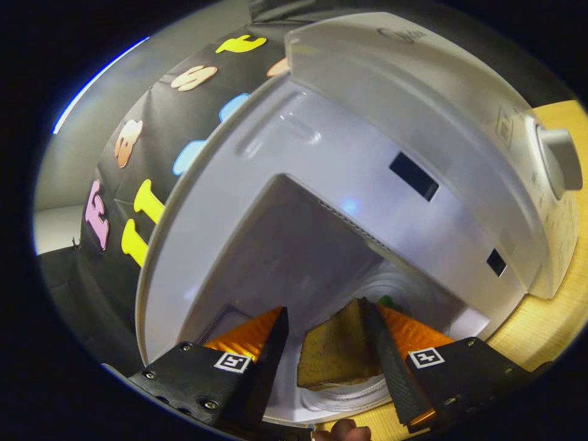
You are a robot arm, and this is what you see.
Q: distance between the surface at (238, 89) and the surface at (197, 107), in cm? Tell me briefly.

Just about 16.4 cm.

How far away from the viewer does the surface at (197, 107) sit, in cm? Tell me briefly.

Roughly 54.9 cm.

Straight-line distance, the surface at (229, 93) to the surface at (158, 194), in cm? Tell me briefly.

Somewhere around 45.1 cm.

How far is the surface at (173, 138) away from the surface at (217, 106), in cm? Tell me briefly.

They're about 19.7 cm apart.

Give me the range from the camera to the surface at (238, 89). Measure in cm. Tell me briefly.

52.8 cm, roughly.

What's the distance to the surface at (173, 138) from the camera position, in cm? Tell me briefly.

That's 55.8 cm.

